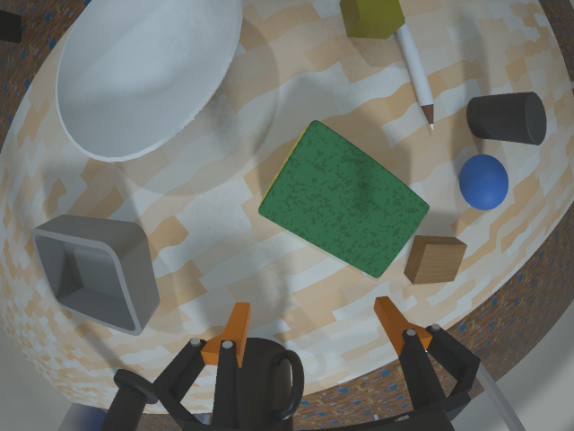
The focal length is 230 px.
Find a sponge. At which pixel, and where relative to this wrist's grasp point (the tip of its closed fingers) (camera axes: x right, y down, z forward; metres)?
(343, 201), offset (0.020, -0.062, 0.020)

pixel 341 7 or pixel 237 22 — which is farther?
pixel 341 7

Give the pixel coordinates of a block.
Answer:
(434, 259)

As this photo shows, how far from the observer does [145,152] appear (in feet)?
0.381

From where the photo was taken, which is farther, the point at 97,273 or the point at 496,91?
the point at 97,273

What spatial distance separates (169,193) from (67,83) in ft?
0.456

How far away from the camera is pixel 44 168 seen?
0.505ft

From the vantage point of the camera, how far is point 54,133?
5.66 inches

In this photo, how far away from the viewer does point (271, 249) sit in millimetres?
188

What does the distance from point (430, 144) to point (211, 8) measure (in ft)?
0.671

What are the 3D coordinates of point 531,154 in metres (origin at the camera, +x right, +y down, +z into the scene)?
(0.307, -0.076, 0.162)

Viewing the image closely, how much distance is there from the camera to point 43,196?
0.164 m

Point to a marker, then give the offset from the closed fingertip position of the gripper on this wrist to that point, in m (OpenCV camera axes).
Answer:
(416, 72), offset (0.084, -0.164, 0.009)

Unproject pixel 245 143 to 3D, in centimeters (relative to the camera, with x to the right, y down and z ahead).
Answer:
(-3.1, -5.3, 16.1)

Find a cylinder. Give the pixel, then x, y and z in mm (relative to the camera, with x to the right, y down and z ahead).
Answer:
(508, 118), at (168, -74, 104)

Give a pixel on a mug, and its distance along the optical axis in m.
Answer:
(269, 386), 0.165 m

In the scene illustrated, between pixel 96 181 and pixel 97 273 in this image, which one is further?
pixel 97 273

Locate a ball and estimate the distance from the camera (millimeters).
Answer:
(483, 182), 132 millimeters

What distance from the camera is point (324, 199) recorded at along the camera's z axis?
0.143m

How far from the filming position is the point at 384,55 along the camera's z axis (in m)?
0.140

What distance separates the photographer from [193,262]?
19.0 cm

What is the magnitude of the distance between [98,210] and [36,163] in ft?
0.432

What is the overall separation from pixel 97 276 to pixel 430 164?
35.9cm
